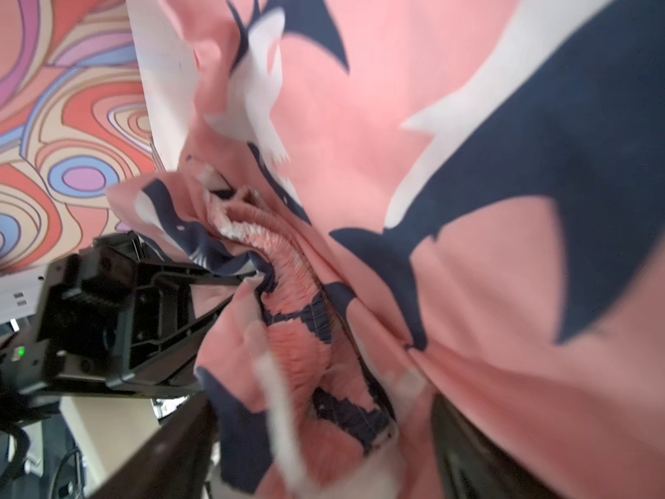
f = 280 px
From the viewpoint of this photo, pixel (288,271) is 0.126 m away.
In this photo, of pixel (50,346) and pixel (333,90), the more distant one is pixel (50,346).
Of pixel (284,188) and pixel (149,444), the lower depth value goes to pixel (149,444).
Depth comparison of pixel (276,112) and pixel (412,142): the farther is pixel (276,112).
